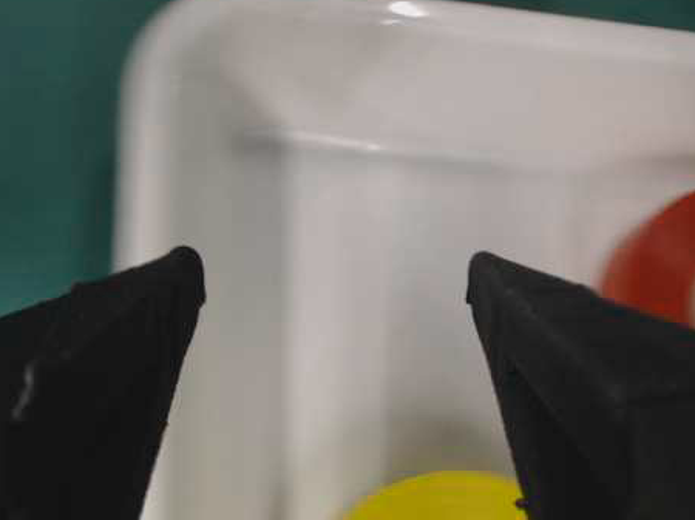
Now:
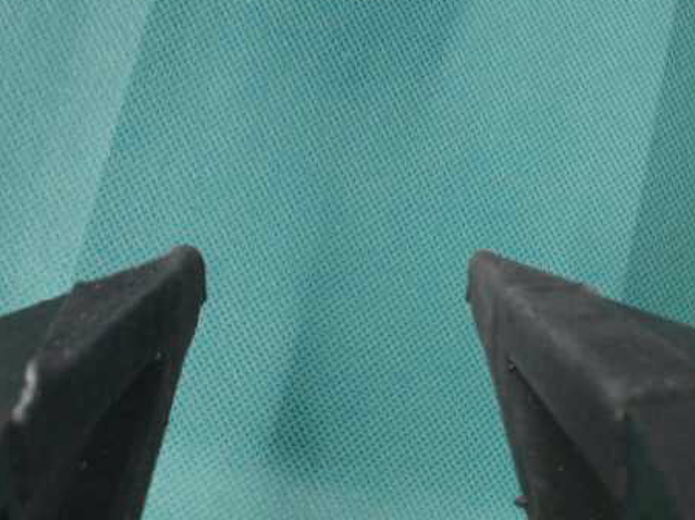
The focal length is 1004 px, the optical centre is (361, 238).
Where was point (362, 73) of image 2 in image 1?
out of view
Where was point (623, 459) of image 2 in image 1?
on the gripper
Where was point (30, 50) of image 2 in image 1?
out of view
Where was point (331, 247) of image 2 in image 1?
out of view
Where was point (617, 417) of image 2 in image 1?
on the gripper
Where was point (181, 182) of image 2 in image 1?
out of view
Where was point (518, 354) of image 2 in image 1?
on the gripper
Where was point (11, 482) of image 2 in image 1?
on the gripper
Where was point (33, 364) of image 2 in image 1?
on the gripper
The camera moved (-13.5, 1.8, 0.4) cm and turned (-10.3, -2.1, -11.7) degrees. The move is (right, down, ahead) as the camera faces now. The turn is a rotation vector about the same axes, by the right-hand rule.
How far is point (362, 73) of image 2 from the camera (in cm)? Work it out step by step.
In image 1: out of view, so can't triangulate
Estimated depth ~ 22.0 cm
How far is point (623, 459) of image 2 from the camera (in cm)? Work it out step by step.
In image 1: it moves with the camera, so can't triangulate
Estimated depth ~ 9.8 cm
